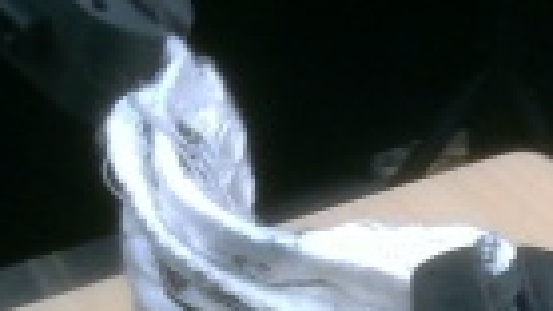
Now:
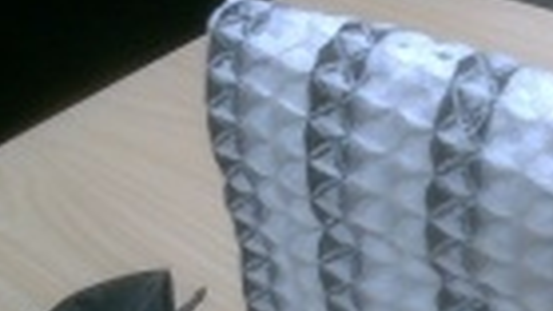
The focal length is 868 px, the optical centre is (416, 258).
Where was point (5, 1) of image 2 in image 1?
hidden
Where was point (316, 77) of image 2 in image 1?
out of view
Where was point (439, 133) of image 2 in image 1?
out of view
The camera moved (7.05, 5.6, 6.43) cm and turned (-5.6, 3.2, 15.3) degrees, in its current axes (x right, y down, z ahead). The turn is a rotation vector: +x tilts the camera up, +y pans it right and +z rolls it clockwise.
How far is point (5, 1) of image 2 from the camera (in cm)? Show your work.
In image 1: hidden, so can't triangulate
Depth ≈ 115.6 cm
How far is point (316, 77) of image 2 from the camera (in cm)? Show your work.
In image 1: out of view, so can't triangulate
Depth ≈ 19.6 cm
